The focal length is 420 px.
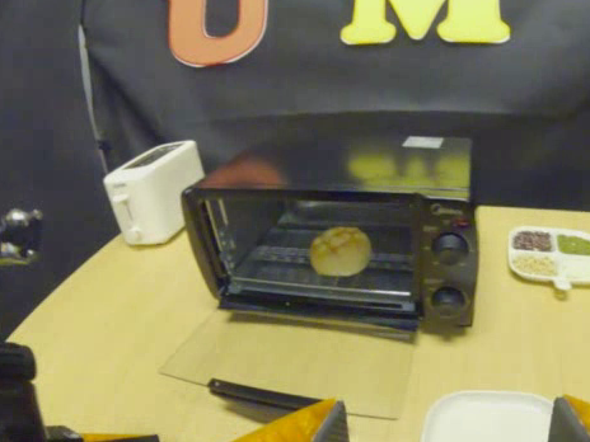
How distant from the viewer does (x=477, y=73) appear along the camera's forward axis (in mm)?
731

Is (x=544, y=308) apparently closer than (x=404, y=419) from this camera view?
No

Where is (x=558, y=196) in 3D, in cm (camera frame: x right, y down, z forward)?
(56.7, -7.2, 75.5)

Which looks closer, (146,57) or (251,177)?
(251,177)

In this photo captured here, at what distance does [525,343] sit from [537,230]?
0.28 m

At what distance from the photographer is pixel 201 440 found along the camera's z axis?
37.5 centimetres

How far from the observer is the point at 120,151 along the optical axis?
43.82 inches

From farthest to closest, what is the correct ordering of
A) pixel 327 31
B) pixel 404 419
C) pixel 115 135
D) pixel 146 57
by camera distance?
1. pixel 115 135
2. pixel 146 57
3. pixel 327 31
4. pixel 404 419

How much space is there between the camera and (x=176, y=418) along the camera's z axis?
0.41m

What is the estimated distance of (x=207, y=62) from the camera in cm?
91.7

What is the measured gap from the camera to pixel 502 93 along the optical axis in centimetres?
72.5

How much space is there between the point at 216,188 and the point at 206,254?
0.10 meters

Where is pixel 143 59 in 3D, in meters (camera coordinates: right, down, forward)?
(-0.450, -0.477, 0.959)

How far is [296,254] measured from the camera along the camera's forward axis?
1.952 ft

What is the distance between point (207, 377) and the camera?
0.46 m

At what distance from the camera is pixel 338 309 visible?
1.645ft

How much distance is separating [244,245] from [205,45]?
2.046ft

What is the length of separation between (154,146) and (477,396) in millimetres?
1019

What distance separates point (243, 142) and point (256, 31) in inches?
11.94

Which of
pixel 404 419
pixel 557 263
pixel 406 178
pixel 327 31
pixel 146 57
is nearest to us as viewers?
pixel 404 419

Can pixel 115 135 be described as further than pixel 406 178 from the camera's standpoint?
Yes

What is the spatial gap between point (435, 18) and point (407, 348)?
727 millimetres

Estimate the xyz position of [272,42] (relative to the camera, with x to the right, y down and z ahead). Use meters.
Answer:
(-0.085, -0.456, 0.858)
